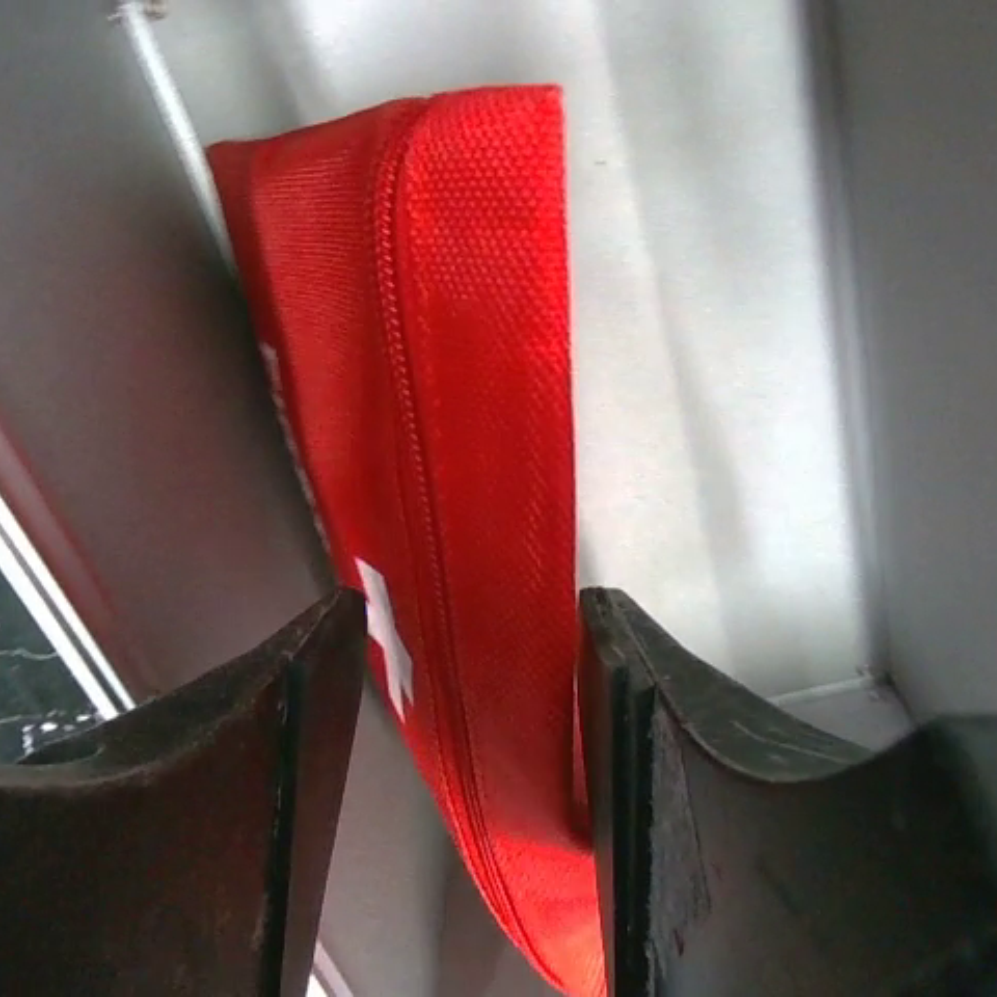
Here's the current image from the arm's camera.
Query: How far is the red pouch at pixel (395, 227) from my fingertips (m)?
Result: 0.069 m
